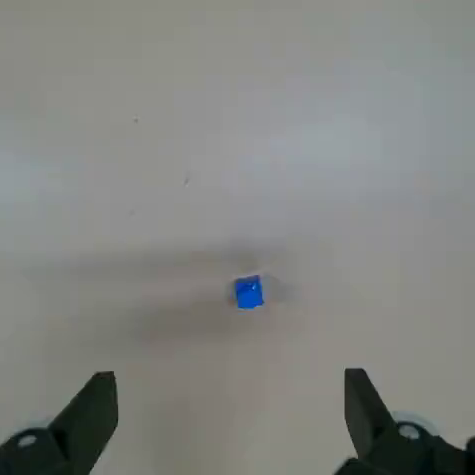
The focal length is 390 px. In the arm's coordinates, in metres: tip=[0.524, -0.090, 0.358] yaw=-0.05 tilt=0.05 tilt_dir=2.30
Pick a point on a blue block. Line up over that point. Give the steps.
Blue block: pixel (248, 289)
Spot straight below the gripper: (259, 256)
Offset right in the picture ≈ -0.012 m
Offset up in the picture ≈ -0.035 m
Picture right, in the arm's axes = (cos(yaw), sin(yaw)) = (cos(-0.05), sin(-0.05)) = (0.999, -0.050)
Picture up, in the arm's axes = (-sin(yaw), cos(yaw)) = (0.050, 0.999)
Move = offset right × picture right + offset up × picture up = -0.012 × (0.999, -0.050) + (-0.035) × (0.050, 0.999) = (-0.014, -0.034) m
New position = tip + move = (0.524, -0.090) + (-0.014, -0.034) = (0.510, -0.124) m
Length of the move = √((-0.014)² + (-0.034)²) = 0.037 m
Lined up before moving (within 0.02 m)? 0.037 ≥ 0.02, so no
